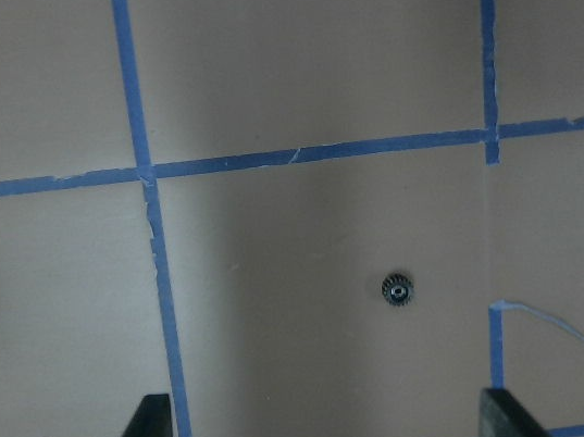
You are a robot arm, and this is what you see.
Q: What distance separates the spot at pixel (190, 270) from the camera?
A: The depth is 0.361 m.
Q: In this picture, how far from the camera is the spot at pixel (213, 294)?
A: Roughly 0.365 m.
Q: i need the depth for the spot at pixel (76, 228)
A: Around 0.351 m.
